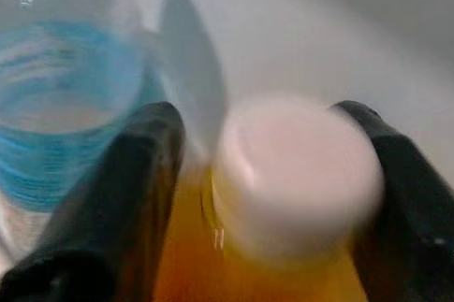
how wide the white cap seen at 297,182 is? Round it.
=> 3 cm
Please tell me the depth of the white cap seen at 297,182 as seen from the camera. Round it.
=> 6 cm
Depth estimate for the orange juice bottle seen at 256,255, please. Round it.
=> 7 cm
